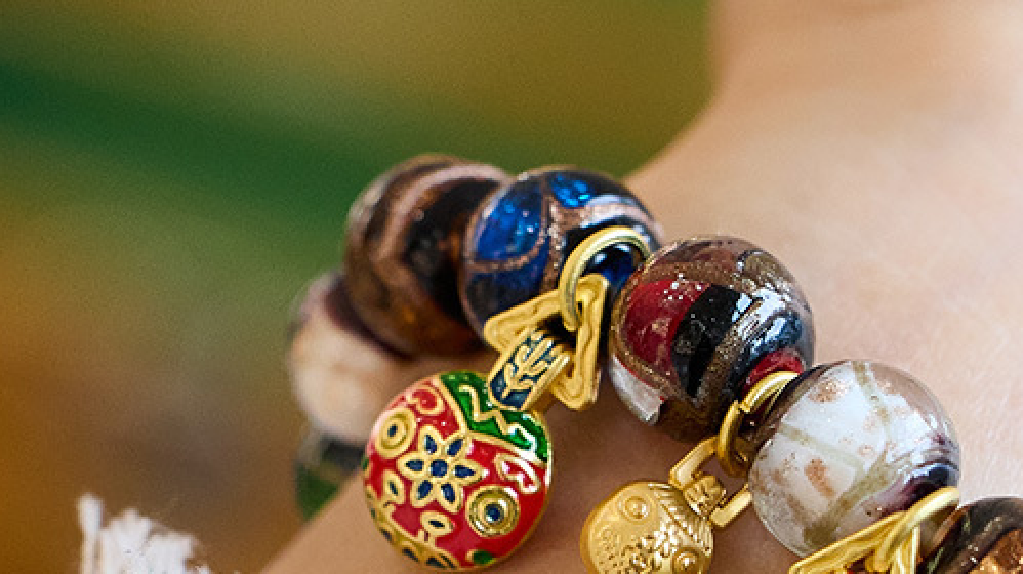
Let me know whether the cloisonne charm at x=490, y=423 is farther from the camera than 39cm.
no
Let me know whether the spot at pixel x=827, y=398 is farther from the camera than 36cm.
no
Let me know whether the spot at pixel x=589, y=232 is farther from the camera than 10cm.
yes
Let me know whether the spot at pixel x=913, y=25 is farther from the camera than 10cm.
yes
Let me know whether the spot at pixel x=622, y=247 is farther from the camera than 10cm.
yes
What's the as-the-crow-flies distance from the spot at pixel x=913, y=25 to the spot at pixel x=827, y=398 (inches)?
roughly 2in
